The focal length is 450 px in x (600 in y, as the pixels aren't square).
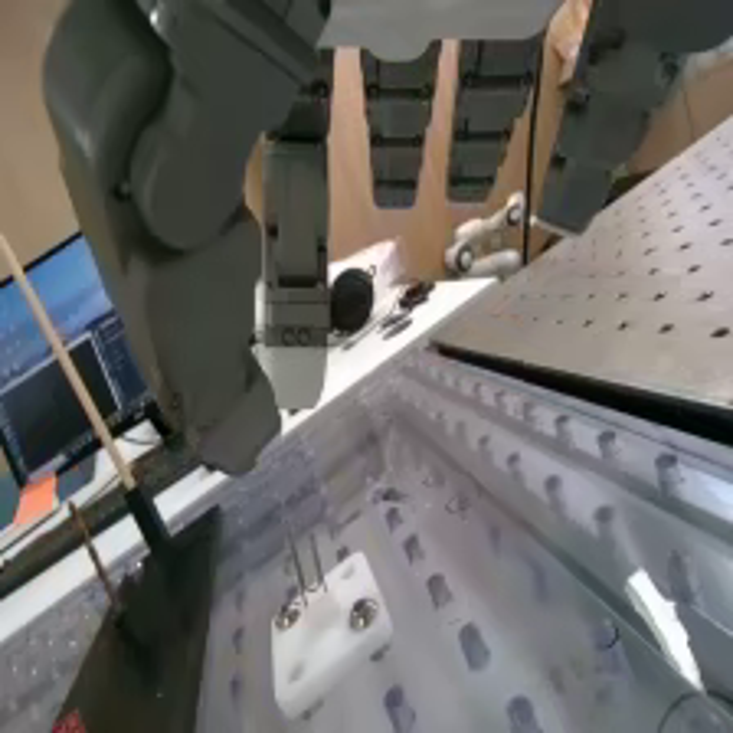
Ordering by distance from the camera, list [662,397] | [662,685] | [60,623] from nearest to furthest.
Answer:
[662,685] → [662,397] → [60,623]

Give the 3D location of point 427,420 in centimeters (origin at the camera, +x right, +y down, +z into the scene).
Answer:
(3.2, 2.4, 25.8)

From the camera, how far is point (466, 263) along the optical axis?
2.57m

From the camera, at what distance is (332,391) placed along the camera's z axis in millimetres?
698

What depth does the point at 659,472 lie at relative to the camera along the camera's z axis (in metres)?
0.14

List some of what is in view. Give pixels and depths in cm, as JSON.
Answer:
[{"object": "thin white strip", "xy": [659, 620], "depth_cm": 10.3}, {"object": "small white block", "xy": [322, 652], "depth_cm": 14.2}]

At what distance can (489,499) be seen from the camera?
6.77 inches

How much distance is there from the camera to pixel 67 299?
92.9cm

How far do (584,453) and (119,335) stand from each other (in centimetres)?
98.7

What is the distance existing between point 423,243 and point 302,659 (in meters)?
2.66

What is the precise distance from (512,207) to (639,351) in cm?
264.6

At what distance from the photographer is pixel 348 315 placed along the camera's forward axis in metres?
0.97

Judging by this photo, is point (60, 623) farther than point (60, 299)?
No

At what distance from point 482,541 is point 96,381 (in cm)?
99.3

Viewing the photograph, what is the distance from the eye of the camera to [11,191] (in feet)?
7.43

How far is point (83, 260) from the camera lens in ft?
3.06

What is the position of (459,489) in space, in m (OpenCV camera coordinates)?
(0.037, 0.039, 0.187)

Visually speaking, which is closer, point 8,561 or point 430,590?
point 430,590
